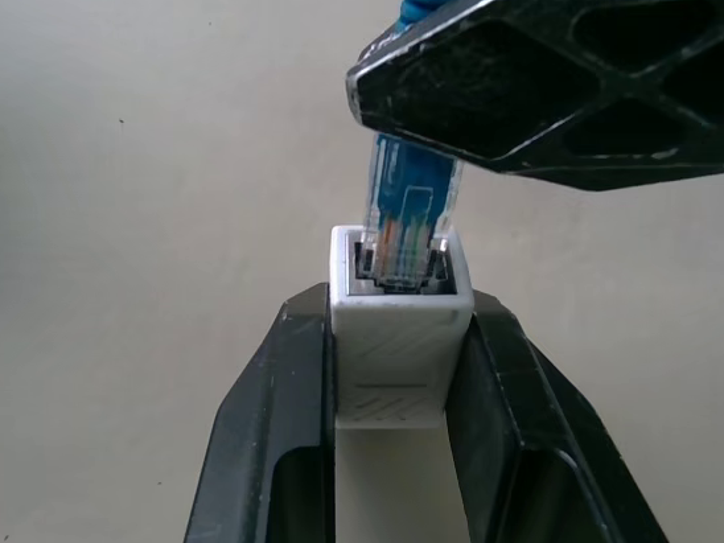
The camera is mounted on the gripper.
Prompt: What depth does the camera see the point at x=81, y=323 at? Measure in metres.
Response: Approximately 0.11 m.

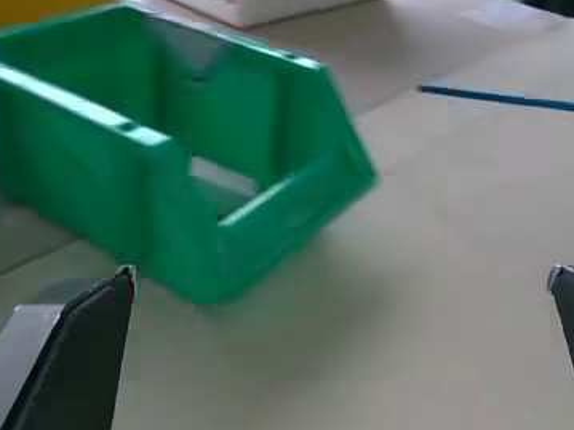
Prompt: What depth does the camera see the point at x=414, y=285 at? Measure in metres.
Response: Approximately 0.31 m.

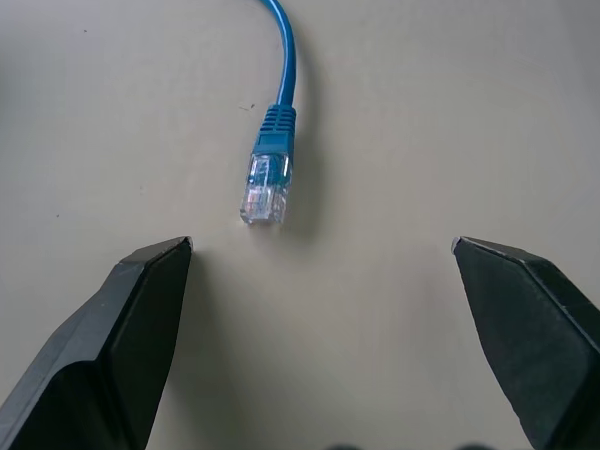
Prompt: What depth does the camera see the point at x=527, y=370 at? Measure in metres.
Response: Approximately 0.07 m.

